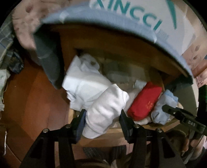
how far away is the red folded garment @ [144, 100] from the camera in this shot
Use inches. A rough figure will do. Roughly 8 in
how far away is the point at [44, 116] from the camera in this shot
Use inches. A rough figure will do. Roughly 16 in
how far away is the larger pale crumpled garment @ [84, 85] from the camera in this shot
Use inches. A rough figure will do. Roughly 7 in
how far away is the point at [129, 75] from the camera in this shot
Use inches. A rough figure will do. Roughly 13 in
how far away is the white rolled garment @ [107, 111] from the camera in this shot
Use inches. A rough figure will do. Roughly 4 in
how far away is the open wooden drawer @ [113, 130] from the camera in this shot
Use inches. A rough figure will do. Roughly 7 in
